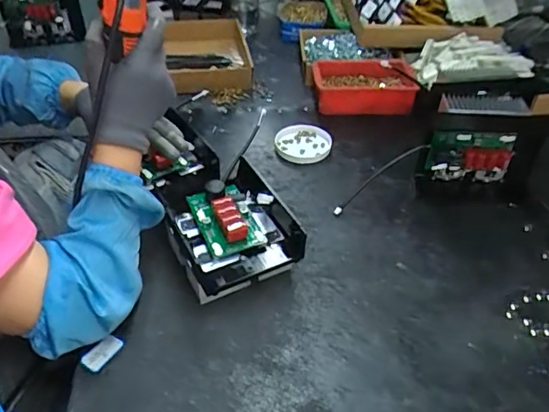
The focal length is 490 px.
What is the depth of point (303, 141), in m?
0.902
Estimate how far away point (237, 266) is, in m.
0.635
